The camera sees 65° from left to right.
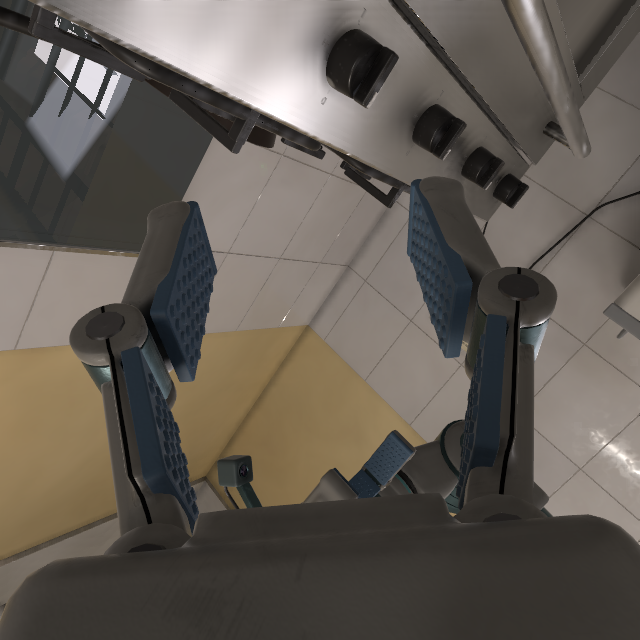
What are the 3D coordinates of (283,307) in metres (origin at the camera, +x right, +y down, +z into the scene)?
(-0.139, -0.048, 1.914)

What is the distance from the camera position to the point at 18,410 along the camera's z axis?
1307mm

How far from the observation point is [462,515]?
6.9cm

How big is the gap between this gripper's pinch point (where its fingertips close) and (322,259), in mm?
1753

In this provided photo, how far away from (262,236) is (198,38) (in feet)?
4.20

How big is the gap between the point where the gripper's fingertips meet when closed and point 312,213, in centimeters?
152.3

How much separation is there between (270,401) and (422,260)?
2.23 metres

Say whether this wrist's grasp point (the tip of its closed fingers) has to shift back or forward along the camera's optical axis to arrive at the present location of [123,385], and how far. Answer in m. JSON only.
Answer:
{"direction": "back", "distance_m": 0.044}

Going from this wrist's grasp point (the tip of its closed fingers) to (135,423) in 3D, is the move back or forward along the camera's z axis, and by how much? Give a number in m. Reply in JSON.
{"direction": "back", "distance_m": 0.050}

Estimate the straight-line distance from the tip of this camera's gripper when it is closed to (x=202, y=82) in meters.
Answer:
0.18

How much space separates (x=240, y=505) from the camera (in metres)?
2.44

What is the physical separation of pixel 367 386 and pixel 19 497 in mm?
1260

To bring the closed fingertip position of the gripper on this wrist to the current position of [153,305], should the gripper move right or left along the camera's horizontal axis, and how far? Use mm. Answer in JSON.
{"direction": "left", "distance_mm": 32}

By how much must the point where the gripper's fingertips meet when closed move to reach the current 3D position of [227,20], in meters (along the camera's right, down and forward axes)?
(-0.044, -0.133, 0.119)

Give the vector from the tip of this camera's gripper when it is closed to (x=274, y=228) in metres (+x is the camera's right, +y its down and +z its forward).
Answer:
(-0.136, -0.262, 1.400)

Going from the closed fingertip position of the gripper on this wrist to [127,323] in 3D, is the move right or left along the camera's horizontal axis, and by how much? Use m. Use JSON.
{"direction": "left", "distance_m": 0.036}

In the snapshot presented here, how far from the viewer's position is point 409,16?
38.5cm

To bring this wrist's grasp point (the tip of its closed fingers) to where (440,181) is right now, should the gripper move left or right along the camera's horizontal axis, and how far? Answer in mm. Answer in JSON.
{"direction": "right", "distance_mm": 34}

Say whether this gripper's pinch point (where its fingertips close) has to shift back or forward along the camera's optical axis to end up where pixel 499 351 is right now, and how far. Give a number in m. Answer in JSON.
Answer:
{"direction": "back", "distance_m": 0.045}

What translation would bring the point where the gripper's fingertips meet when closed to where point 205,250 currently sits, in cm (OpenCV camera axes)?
(-2.9, -0.1, 0.3)
